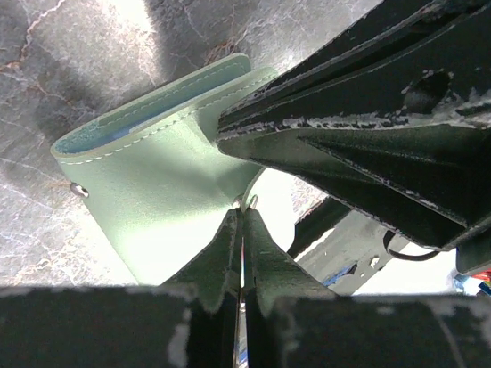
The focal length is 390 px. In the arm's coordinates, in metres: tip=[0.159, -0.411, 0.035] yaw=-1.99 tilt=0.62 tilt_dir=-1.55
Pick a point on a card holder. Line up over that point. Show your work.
Card holder: pixel (150, 177)
Going straight down, the gripper lands at: (209, 180)
Offset right in the image ≈ -0.029 m
Offset up in the image ≈ 0.023 m
Image right, in the arm's axes = (cos(yaw), sin(yaw)) = (cos(-1.99), sin(-1.99)) = (-0.407, -0.913)
Image up, in the arm's axes = (-sin(yaw), cos(yaw)) = (0.913, -0.407)
Move = offset right * image right + offset up * image up = -0.029 * (-0.407, -0.913) + 0.023 * (0.913, -0.407) = (0.033, 0.017) m
New position = tip + move = (0.159, -0.411) + (0.033, 0.017) = (0.192, -0.394) m
Distance to move = sqrt(0.033^2 + 0.017^2) = 0.037 m
Lined up to begin with (within 0.02 m)? 0.037 >= 0.02, so no
